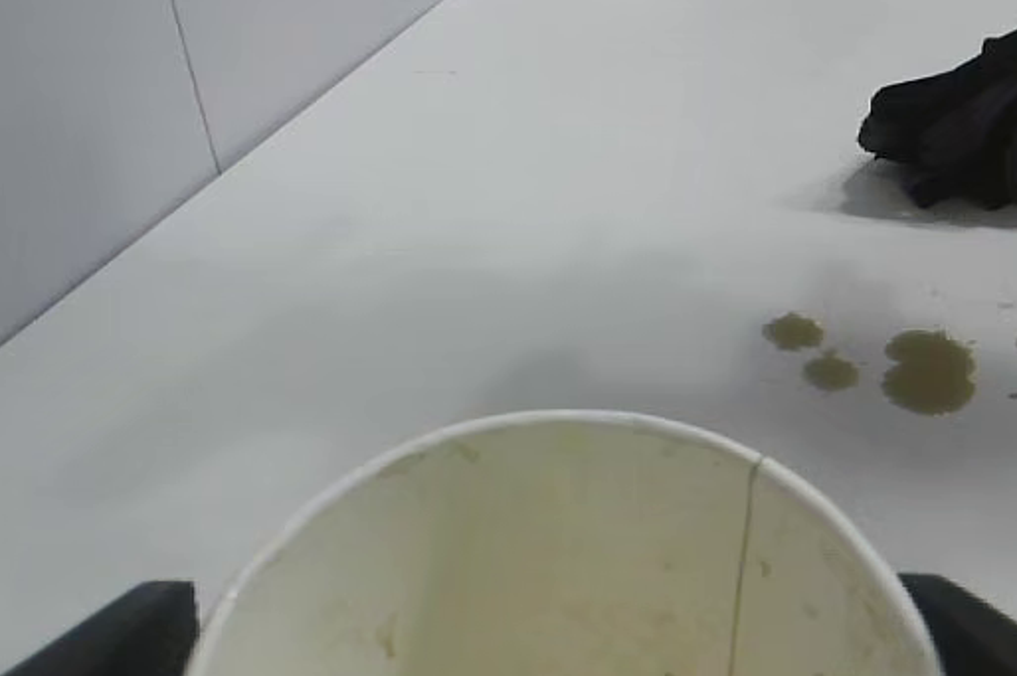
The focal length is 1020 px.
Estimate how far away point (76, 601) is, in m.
0.26
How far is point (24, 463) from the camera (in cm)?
29.7
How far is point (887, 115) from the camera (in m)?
0.33
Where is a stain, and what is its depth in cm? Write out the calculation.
Position in the image: (926, 380)
Opposite edges: (887, 372), (972, 372)
Size in pixels = 972 - 887 = 85 px
Actual size ≈ 2.3 cm
Depth = focal length × actual size / size in pixels = 1020 × 2.3 / 85 = 27.6 cm
